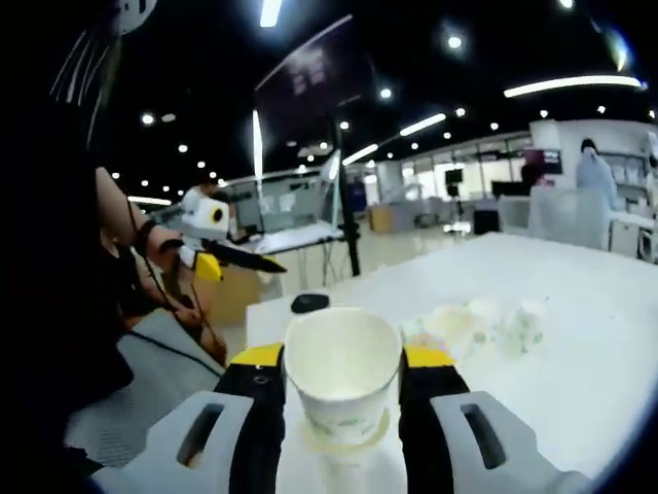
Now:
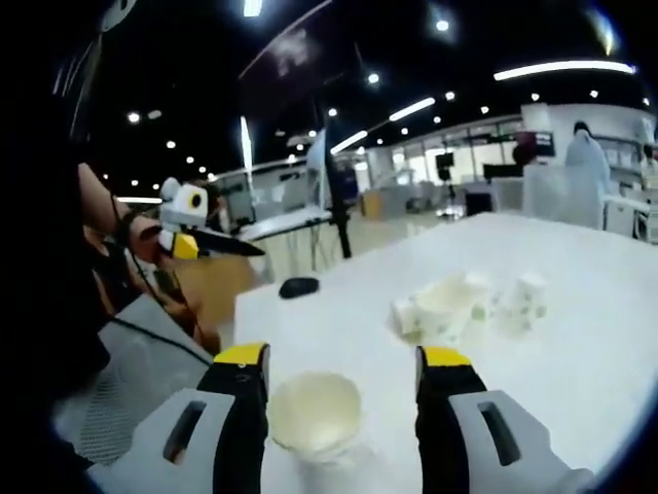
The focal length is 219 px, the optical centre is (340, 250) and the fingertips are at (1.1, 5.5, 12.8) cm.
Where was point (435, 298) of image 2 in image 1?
[440, 322]
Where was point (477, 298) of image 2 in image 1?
[479, 323]
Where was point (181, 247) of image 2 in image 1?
[203, 268]
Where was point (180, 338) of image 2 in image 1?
[195, 352]
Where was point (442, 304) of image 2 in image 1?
[447, 328]
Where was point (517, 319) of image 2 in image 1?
[516, 342]
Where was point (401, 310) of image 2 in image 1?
[408, 333]
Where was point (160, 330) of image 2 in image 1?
[177, 345]
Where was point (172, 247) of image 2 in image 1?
[193, 265]
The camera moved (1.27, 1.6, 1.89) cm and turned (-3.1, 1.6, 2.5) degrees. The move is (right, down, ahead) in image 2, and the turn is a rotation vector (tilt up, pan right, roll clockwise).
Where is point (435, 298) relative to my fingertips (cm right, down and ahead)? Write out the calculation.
Match in image 1: (440, 322)
Lens distortion: too large to triangulate
Depth by eye ≈ 23.0 cm
Right of the camera ≈ 10.9 cm
Down from the camera ≈ 5.6 cm
From the fingertips = (right, down, depth) − fingertips = (10.9, 5.6, 23.0) − (1.1, 5.5, 12.8) = (9.8, 0.1, 10.2) cm
Between the fingers? no
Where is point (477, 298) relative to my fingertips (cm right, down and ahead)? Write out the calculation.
Match in image 1: (479, 323)
Lens distortion: too large to triangulate
Depth by eye ≈ 22.2 cm
Right of the camera ≈ 16.6 cm
Down from the camera ≈ 5.9 cm
From the fingertips = (right, down, depth) − fingertips = (16.6, 5.9, 22.2) − (1.1, 5.5, 12.8) = (15.5, 0.4, 9.4) cm
Between the fingers? no
